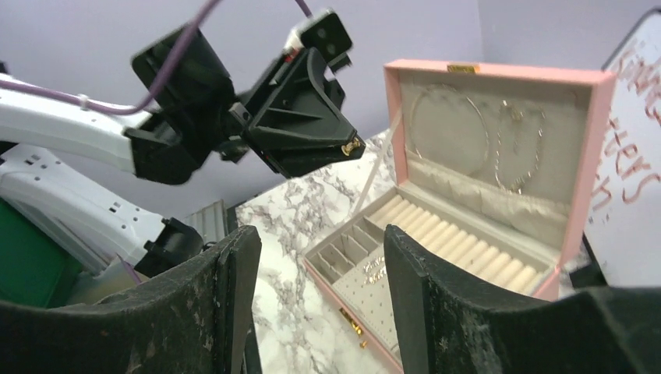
Input: Tell me the distance from the camera to pixel [493, 86].
[1] 2317 mm
[2] 1183 mm
[3] 604 mm
[4] 308 mm
Output: [4]
Input: how far away is pixel [578, 52] from the camera in this shot
[1] 380 mm
[2] 235 mm
[3] 615 mm
[4] 996 mm
Output: [3]
Input: What's the z-distance of pixel [363, 84] from the camera?
[1] 1300 mm
[2] 778 mm
Output: [2]
Input: quick check: pixel [546, 169] or pixel [235, 176] closer to cam?
[1] pixel [546, 169]
[2] pixel [235, 176]
Output: [1]
Input: Tell me how far into the scene pixel [401, 144] sits, measured from the camera.
[1] 460 mm
[2] 800 mm
Output: [1]
Input: How far is pixel [646, 121] away from pixel [578, 52]?
[1] 3483 mm
[2] 748 mm
[3] 347 mm
[4] 1614 mm
Output: [3]
